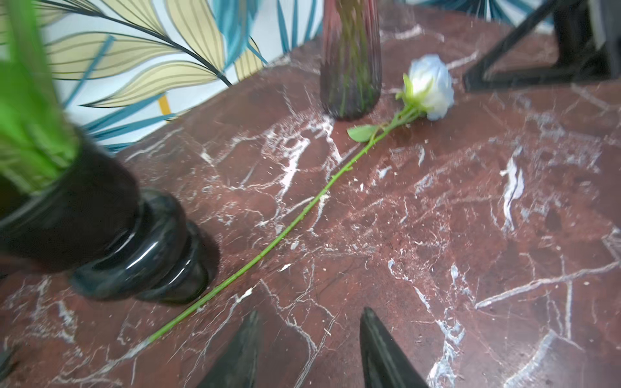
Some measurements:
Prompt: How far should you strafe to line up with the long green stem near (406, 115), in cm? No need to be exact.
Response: 15 centimeters to the right.

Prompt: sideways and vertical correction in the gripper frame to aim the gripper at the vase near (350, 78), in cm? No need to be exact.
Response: 6 centimeters to the right, 8 centimeters up.

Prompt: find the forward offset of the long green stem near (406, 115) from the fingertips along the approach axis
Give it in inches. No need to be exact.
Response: 12 inches.

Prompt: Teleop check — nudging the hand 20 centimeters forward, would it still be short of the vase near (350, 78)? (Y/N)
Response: Y.

